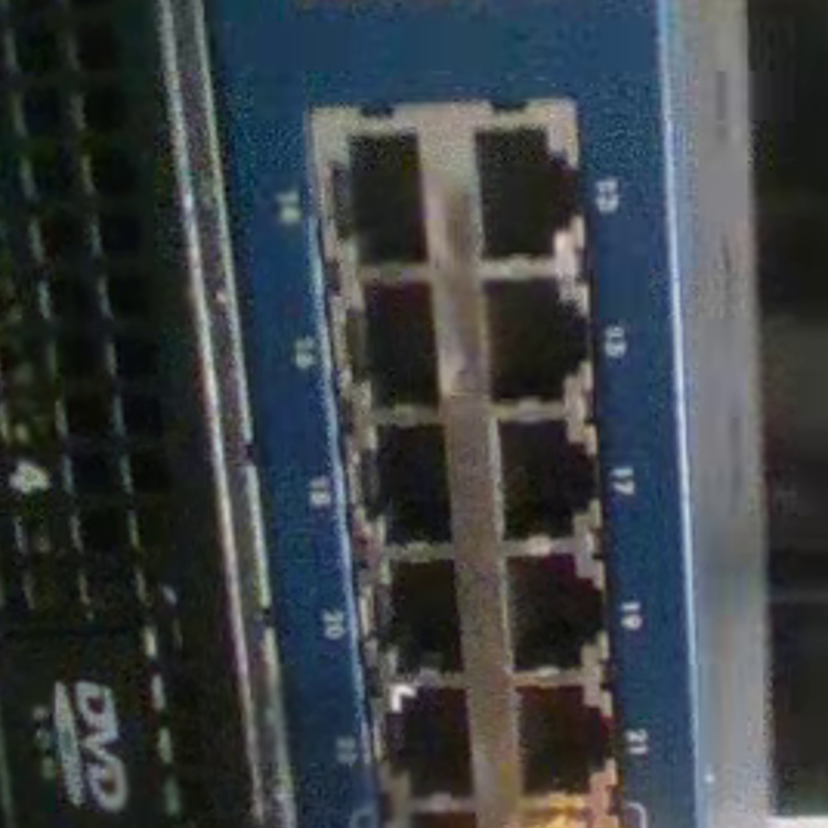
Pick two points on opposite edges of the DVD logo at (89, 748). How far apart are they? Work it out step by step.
Actual span ≈ 1.3 cm
Endpoints: (80, 680), (98, 809)
Span in pixels = √((98 - 80)² + (809 - 680)²) = 130 px
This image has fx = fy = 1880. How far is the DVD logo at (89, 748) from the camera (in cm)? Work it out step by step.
Distance = focal length × actual span / span in pixels = 1880 × 1.3 / 130 = 18.8 cm
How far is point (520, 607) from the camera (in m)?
0.20
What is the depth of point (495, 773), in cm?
19.9
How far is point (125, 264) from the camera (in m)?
0.17
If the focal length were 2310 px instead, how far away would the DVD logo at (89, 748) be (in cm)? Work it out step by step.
Distance = focal length × actual span / span in pixels = 2310 × 1.3 / 130 = 23.1 cm
